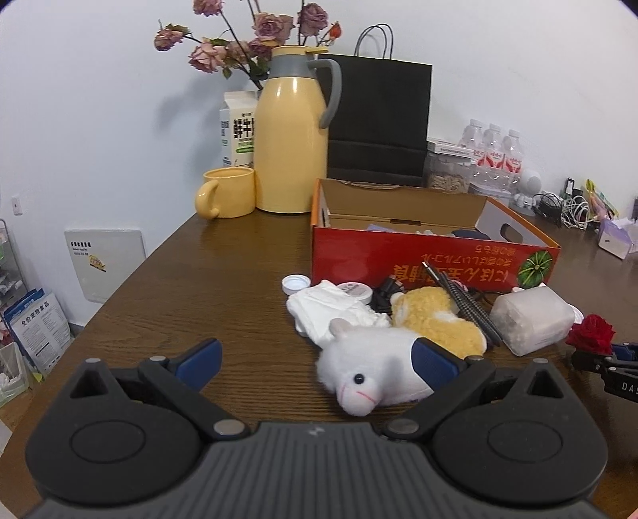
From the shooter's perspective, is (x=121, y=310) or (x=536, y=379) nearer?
(x=536, y=379)

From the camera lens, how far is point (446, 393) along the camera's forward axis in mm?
73

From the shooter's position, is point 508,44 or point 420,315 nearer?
point 420,315

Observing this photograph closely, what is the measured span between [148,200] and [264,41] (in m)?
0.608

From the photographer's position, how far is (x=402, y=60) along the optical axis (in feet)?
1.936

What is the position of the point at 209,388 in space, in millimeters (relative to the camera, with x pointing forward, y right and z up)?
(203, -82, -92)

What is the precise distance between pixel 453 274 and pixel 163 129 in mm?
811

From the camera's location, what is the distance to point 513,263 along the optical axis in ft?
0.995

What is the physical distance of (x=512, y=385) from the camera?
0.077 meters

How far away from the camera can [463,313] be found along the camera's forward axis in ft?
0.710

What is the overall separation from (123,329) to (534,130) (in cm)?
102.1

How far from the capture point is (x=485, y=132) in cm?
64.8

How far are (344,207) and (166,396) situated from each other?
469mm

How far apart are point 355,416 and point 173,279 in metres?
0.265

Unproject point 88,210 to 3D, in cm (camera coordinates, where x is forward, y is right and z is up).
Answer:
(82.4, -82.5, 20.6)

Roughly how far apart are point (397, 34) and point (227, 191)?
57.6cm

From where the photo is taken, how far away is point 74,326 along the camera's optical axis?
110.9 cm

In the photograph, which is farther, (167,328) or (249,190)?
(249,190)

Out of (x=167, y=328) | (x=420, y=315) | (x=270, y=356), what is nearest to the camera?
(x=420, y=315)

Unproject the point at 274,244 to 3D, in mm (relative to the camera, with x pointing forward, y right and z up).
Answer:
(421, -60, 32)

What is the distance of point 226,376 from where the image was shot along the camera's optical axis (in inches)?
8.46

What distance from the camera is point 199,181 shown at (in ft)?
2.538

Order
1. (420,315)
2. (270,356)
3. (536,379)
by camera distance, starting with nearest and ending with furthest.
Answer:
1. (536,379)
2. (420,315)
3. (270,356)
